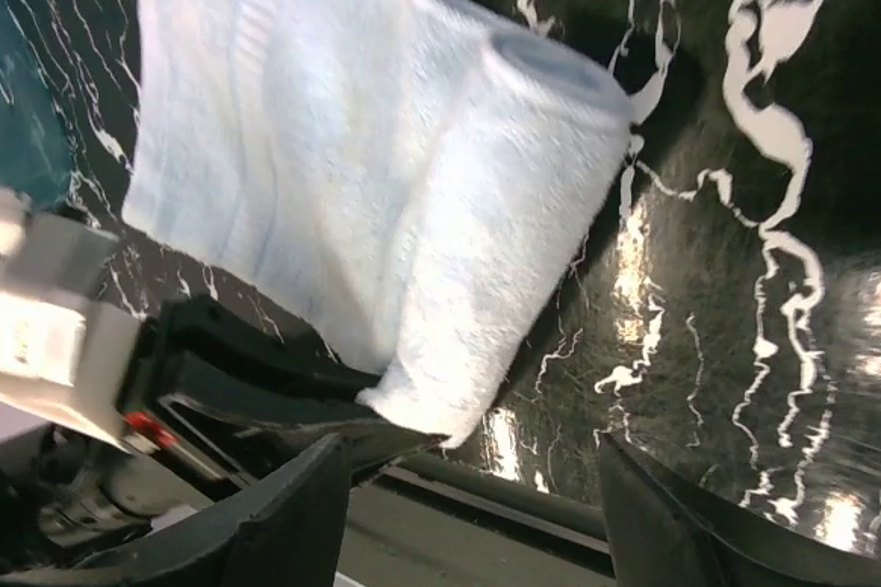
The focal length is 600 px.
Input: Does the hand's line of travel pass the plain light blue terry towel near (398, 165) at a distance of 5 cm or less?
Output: Yes
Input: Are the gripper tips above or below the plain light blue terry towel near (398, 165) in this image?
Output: Below
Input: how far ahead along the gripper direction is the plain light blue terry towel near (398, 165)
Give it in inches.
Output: 5.1 in
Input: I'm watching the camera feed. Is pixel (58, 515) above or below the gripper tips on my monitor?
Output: Below
